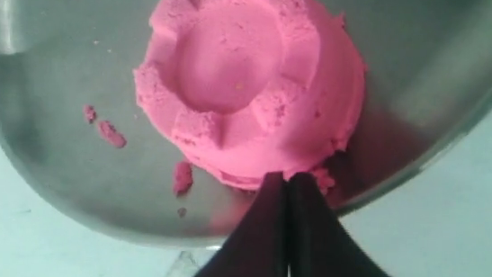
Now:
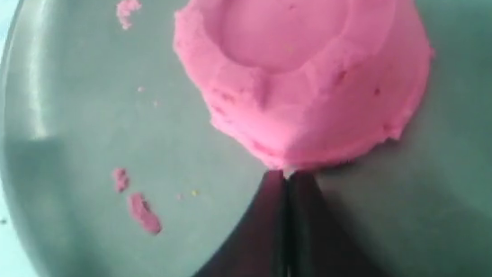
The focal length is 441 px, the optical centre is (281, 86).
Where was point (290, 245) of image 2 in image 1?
on the gripper
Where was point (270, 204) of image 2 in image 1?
on the gripper
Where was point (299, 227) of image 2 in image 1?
on the gripper
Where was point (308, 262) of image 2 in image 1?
on the gripper
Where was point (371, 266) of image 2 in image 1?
on the gripper
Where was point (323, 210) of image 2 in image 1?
on the gripper
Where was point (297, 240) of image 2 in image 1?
on the gripper
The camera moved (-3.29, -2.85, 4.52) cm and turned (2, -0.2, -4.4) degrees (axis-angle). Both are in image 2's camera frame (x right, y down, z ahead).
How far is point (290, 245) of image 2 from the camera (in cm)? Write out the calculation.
Same point in image 1: it moves with the camera, so can't triangulate
Estimated depth ≈ 9.4 cm
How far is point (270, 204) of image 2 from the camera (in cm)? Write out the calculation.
Same point in image 1: it moves with the camera, so can't triangulate
Estimated depth ≈ 9.6 cm
